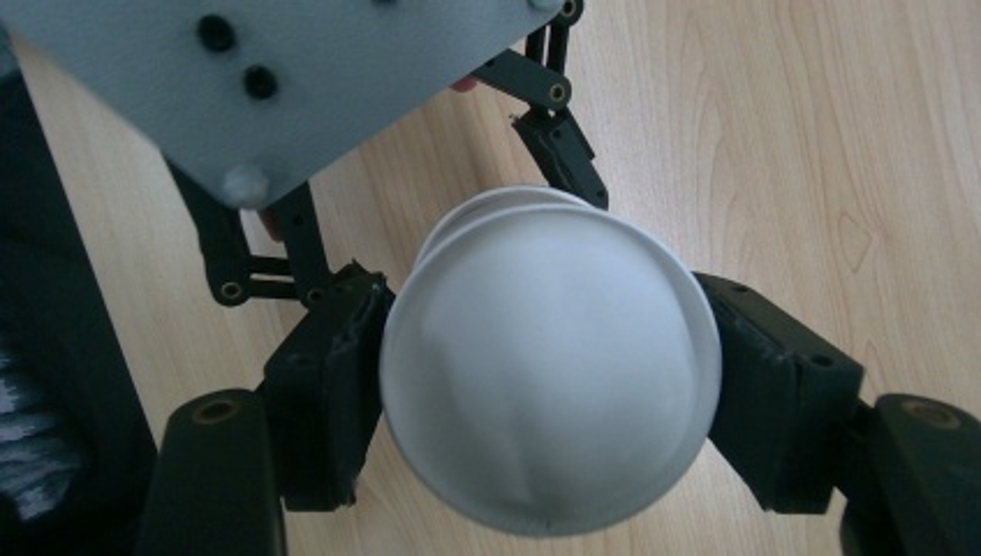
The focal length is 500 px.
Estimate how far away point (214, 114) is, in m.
0.070
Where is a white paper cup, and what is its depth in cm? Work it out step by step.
Pixel: (554, 353)
Opposite edges: (400, 298), (702, 444)
Size in pixels = sqrt((702 - 400)^2 + (444 - 298)^2) = 335 px
Physical size: about 5.4 cm
Distance from the camera = focal length * physical size / size in pixels = 500 * 5.4 / 335 = 8.1 cm
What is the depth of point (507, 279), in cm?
7.7
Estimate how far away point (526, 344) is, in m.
0.078
